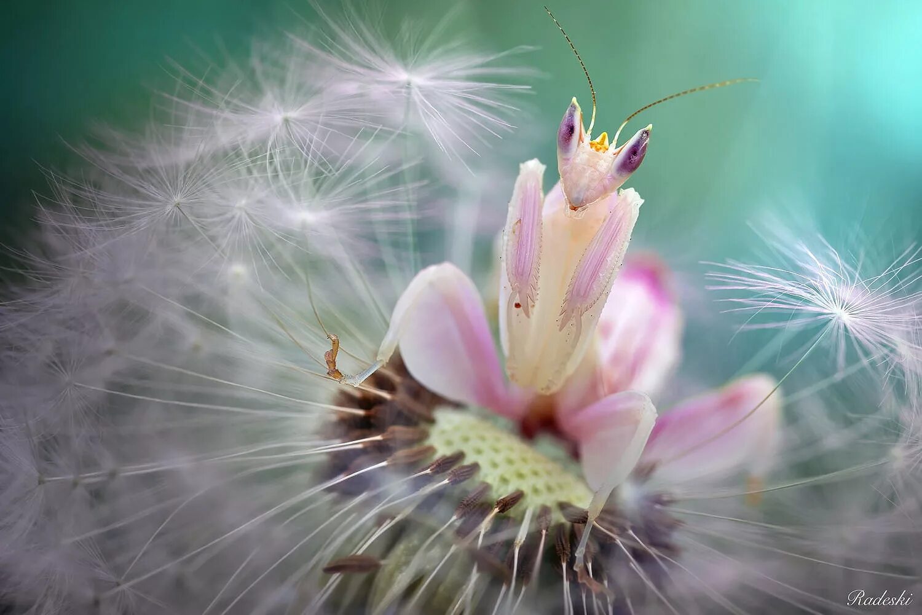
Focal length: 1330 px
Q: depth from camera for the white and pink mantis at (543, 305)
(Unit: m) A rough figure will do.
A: 0.09 meters
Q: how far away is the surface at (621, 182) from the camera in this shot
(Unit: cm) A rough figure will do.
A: 8 centimeters
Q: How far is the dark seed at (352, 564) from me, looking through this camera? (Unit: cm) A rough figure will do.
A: 8 centimeters
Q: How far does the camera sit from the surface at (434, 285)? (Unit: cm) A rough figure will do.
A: 9 centimeters
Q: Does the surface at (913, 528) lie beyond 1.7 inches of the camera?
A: yes
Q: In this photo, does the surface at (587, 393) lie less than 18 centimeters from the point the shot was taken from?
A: yes
